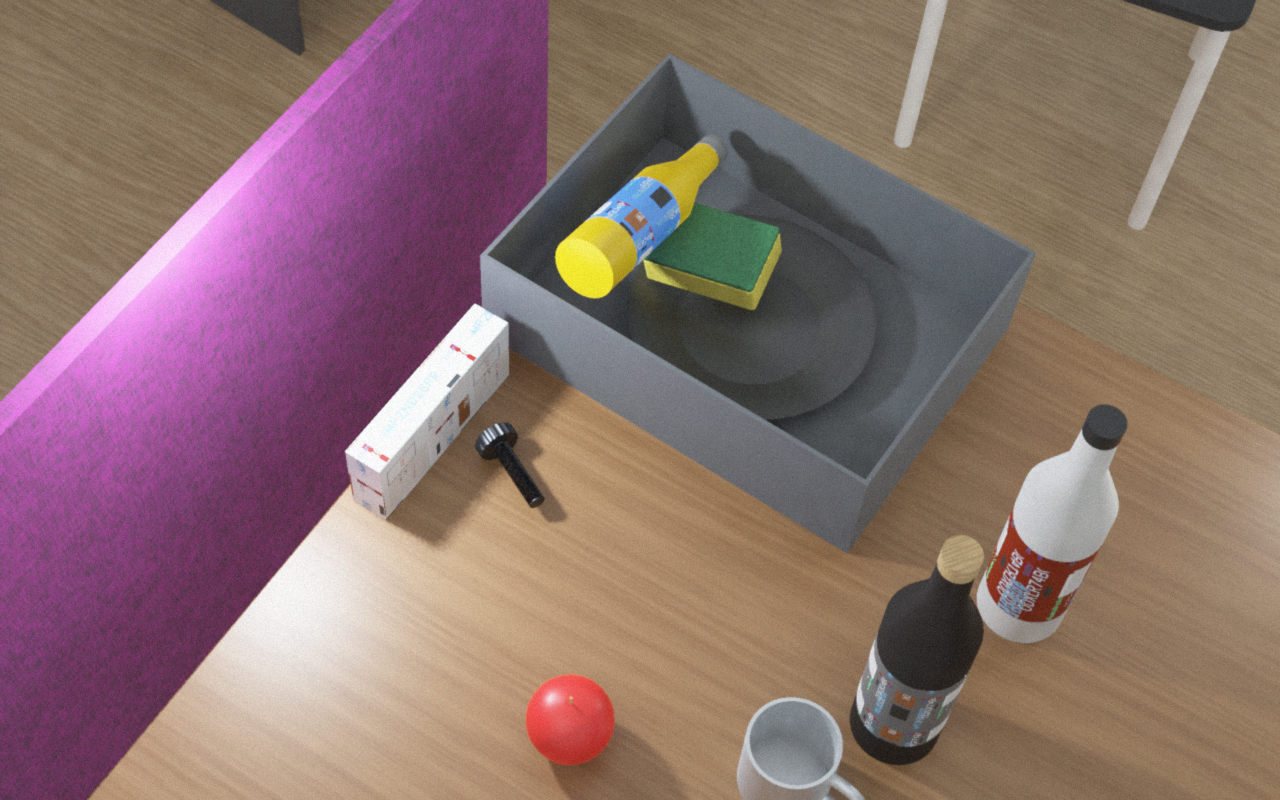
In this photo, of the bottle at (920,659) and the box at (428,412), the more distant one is the box.
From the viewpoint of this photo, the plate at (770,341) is 5.9 ft away.
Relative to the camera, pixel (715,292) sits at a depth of 5.9 ft.
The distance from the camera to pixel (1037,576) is 5.1 ft.
